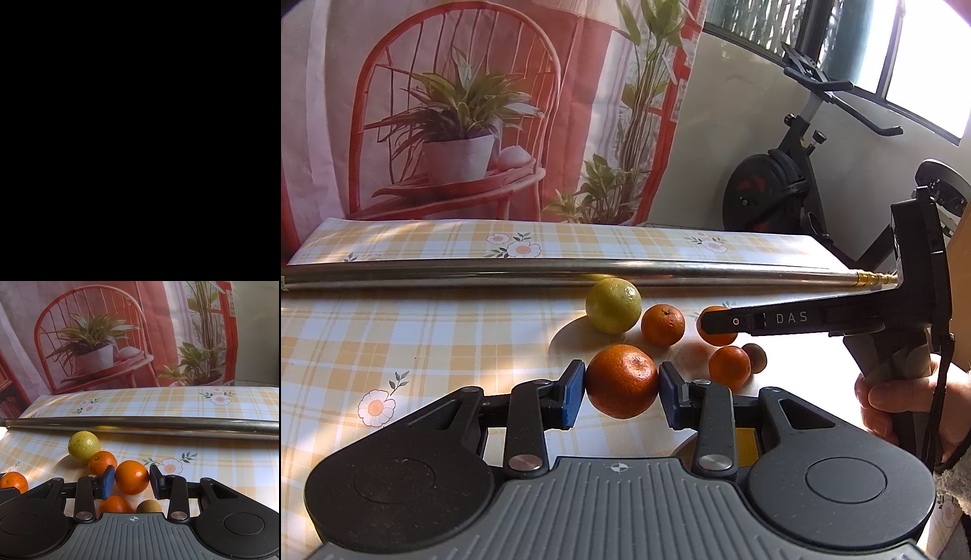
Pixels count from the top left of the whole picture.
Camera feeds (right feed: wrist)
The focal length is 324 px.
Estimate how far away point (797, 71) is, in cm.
74.2
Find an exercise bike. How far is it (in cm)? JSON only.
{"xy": [777, 194], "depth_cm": 111.8}
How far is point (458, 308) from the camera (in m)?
0.26
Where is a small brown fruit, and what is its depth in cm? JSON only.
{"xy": [756, 358], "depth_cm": 26.0}
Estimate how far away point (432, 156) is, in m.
0.45
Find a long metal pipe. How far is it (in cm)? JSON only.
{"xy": [540, 272], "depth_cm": 28.8}
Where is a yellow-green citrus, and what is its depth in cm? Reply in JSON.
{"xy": [613, 305], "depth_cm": 25.6}
